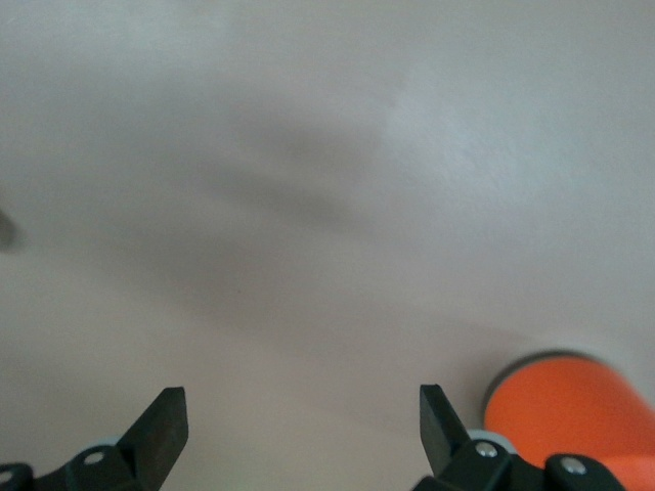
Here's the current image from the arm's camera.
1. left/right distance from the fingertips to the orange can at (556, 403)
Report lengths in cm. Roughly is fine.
right 25
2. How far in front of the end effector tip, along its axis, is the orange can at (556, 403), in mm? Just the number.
231
